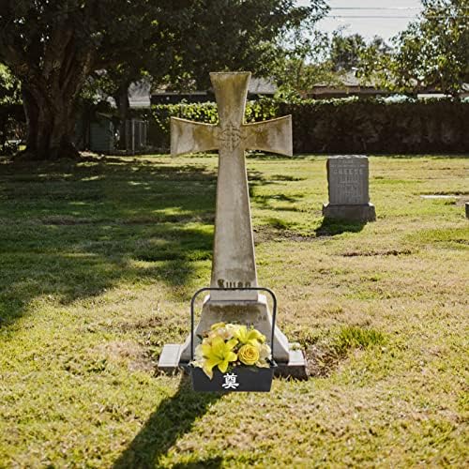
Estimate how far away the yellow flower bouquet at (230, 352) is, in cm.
390.8
